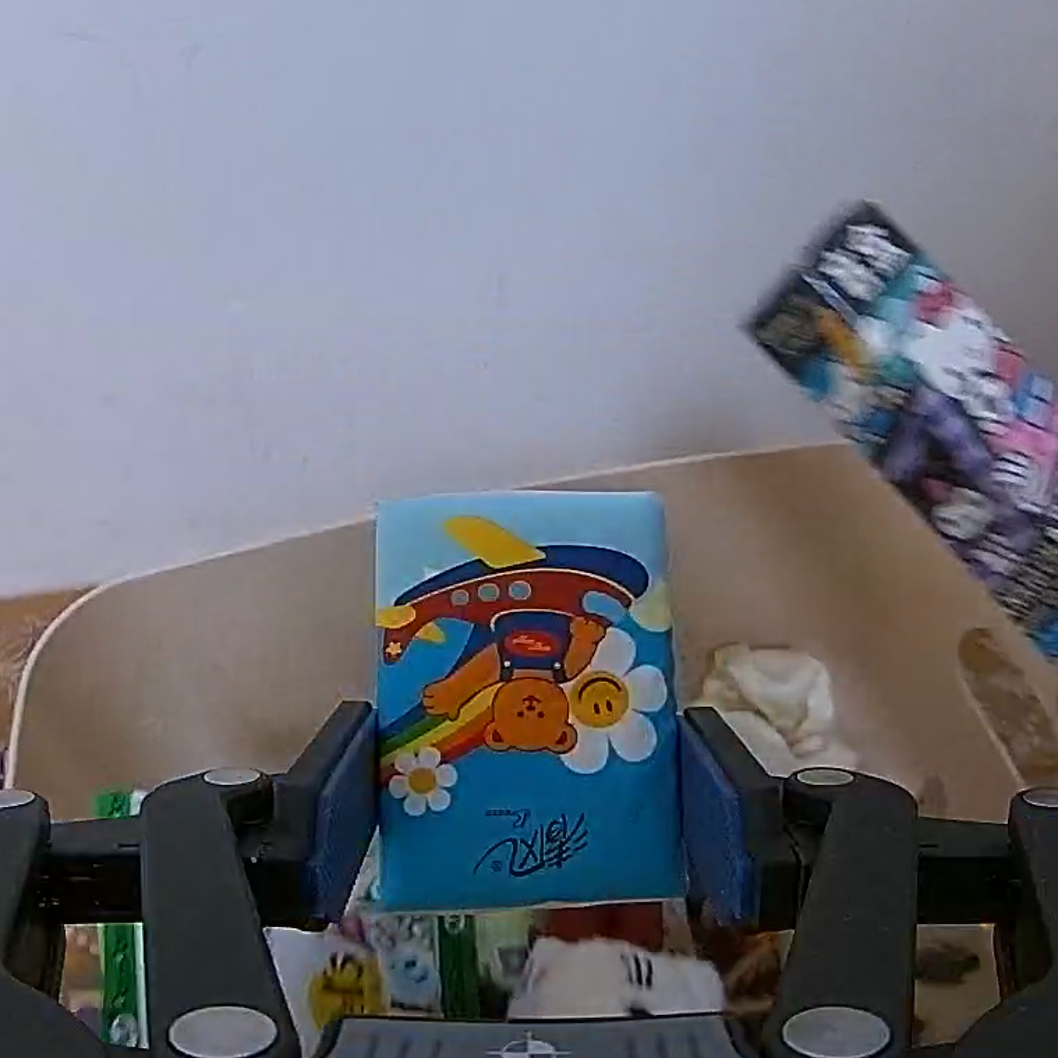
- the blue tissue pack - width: 0.040 metres
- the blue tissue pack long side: 0.057 metres
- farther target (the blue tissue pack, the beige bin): the beige bin
